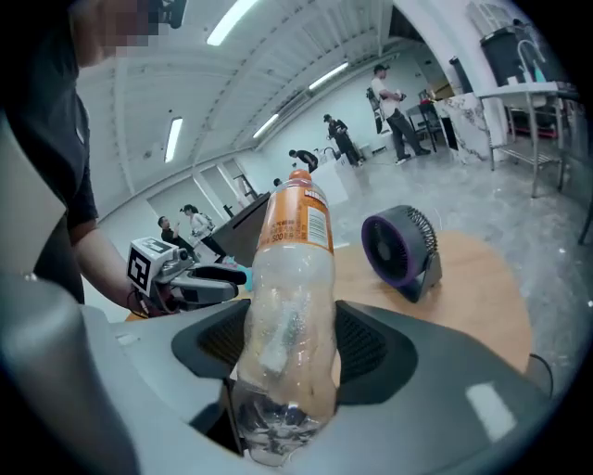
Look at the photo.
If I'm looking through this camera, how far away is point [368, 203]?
I'd estimate 63.5 in.
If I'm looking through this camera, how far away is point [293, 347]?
I'd estimate 2.8 in.
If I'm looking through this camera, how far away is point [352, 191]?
I'd estimate 88.2 in.
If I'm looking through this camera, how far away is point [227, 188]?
I'd estimate 172.1 in.
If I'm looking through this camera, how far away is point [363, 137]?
I'd estimate 146.0 in.
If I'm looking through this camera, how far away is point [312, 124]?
I'd estimate 161.7 in.
